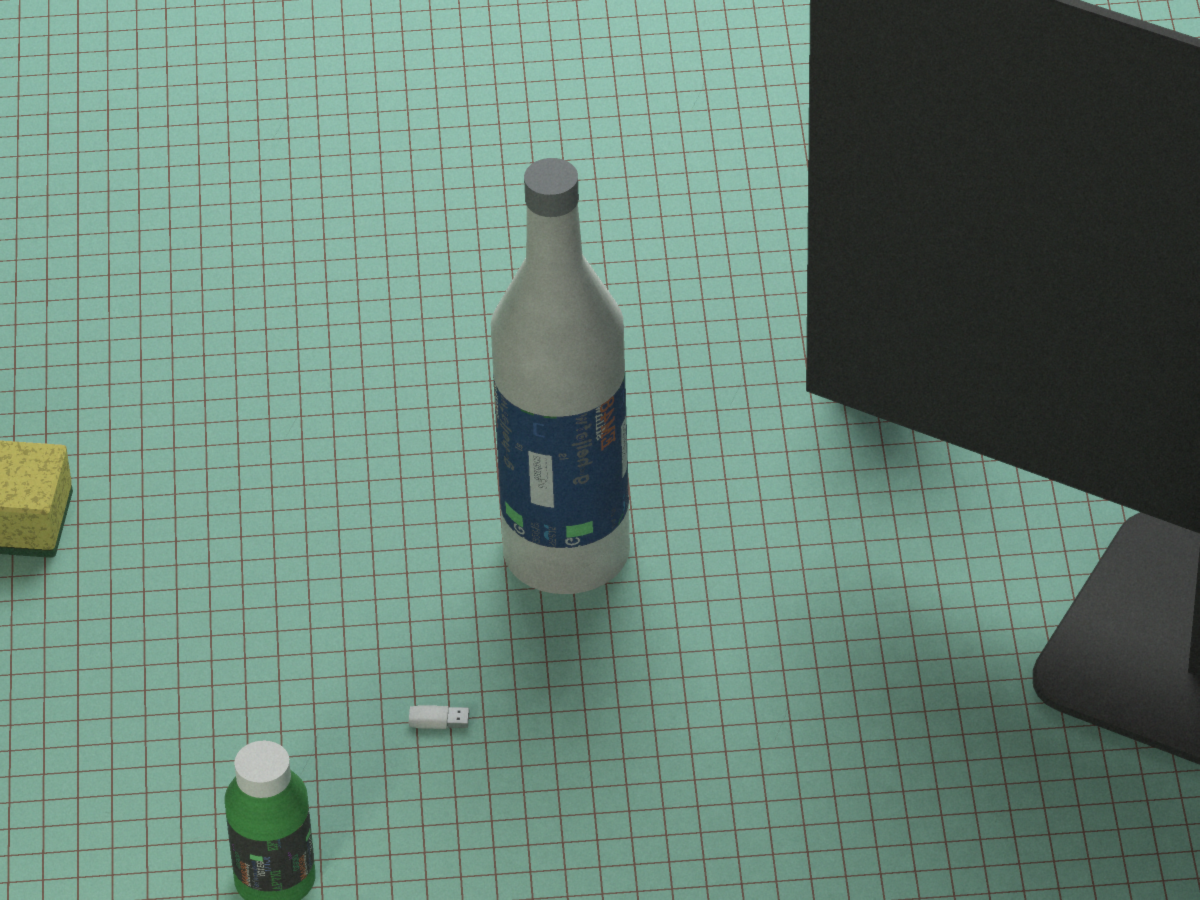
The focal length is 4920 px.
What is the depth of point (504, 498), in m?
2.88
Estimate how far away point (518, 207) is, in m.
3.14
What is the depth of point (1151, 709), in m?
2.82
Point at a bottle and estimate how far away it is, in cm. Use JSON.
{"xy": [560, 402], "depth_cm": 279.2}
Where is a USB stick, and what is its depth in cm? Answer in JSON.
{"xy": [438, 717], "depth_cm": 283.3}
